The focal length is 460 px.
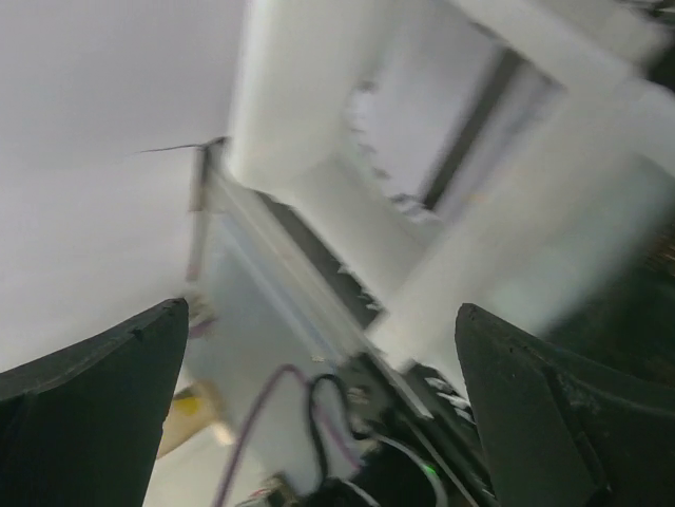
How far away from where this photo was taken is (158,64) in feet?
0.951

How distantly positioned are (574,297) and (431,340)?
74mm

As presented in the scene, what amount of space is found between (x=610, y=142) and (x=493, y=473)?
0.280 ft

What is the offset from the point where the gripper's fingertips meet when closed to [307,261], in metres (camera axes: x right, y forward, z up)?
(-0.018, 0.219, 0.013)

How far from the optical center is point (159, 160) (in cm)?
37.0

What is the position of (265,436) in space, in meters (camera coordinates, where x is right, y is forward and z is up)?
(-0.105, 0.652, -0.264)

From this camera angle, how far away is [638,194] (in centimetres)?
16.9

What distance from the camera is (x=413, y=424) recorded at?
0.358m

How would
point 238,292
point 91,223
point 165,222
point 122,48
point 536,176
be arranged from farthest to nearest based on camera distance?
1. point 238,292
2. point 165,222
3. point 91,223
4. point 122,48
5. point 536,176

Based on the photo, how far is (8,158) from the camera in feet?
0.891

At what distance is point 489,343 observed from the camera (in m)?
0.121

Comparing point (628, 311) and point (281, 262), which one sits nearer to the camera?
point (628, 311)

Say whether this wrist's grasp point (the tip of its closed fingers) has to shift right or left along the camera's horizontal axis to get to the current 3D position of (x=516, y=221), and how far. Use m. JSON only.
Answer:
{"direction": "right", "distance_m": 0.055}

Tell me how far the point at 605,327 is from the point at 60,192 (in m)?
0.348

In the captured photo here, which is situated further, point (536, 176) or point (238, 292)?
point (238, 292)

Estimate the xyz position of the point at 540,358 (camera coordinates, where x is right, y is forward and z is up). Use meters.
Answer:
(0.043, 0.097, -0.022)

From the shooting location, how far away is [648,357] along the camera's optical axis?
0.602 feet

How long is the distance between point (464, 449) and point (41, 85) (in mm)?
357

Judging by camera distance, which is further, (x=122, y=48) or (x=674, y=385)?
(x=122, y=48)

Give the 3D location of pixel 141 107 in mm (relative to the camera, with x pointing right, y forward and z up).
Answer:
(-134, 309, 100)

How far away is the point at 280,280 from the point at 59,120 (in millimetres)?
211

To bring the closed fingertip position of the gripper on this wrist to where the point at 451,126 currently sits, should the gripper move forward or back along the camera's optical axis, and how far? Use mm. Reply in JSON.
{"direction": "forward", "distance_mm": 57}

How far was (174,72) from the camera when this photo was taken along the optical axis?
11.94 inches

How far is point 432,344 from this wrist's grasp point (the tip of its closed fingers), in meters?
0.056

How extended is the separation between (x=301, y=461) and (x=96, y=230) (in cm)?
38.5

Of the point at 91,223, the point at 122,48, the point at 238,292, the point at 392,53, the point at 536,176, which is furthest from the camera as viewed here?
the point at 238,292

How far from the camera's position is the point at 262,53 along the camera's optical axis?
176 mm
